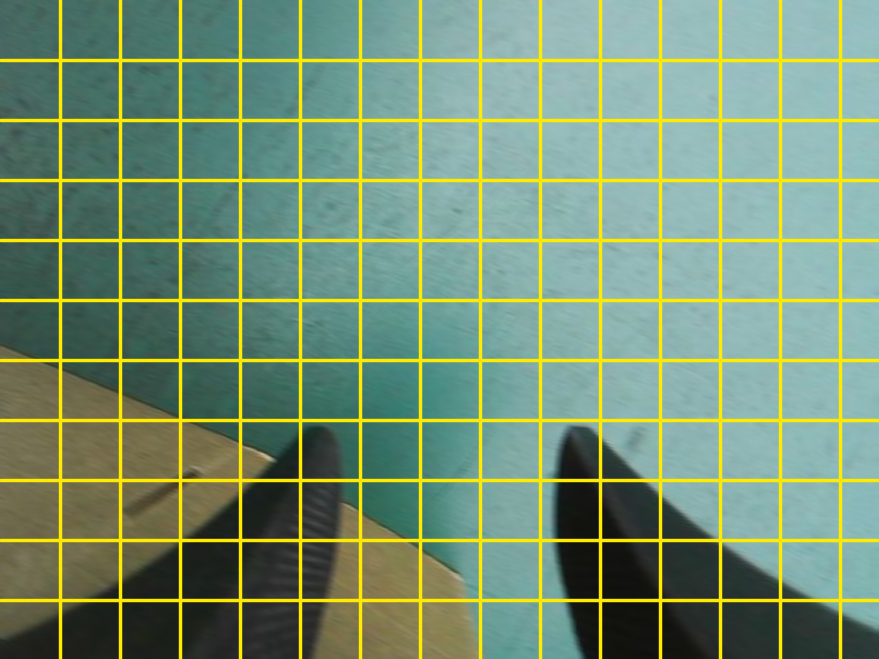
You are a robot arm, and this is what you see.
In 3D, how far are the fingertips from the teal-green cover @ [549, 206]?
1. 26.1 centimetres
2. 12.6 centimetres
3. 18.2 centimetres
3

